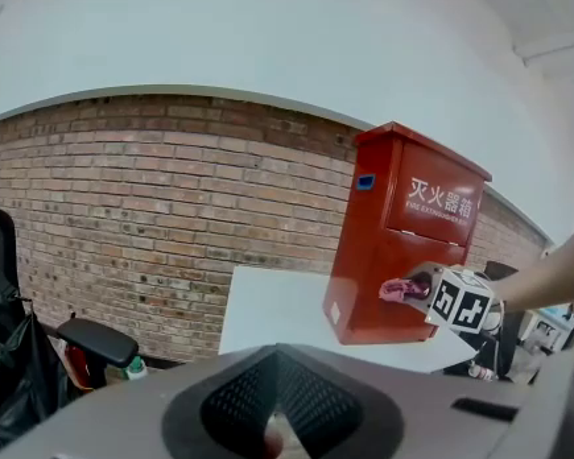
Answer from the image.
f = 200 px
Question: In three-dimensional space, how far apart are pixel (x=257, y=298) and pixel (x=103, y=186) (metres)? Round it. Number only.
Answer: 0.87

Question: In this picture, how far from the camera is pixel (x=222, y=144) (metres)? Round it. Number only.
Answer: 0.78

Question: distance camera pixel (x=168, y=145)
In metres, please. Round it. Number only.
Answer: 0.74

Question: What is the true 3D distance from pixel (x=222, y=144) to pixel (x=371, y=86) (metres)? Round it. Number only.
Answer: 0.66

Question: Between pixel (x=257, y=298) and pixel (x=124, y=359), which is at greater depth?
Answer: pixel (x=257, y=298)

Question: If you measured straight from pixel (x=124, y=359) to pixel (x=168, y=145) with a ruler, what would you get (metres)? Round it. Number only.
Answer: 0.79

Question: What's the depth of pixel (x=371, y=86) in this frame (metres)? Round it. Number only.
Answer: 0.70

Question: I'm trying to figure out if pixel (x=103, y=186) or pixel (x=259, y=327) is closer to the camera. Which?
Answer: pixel (x=259, y=327)

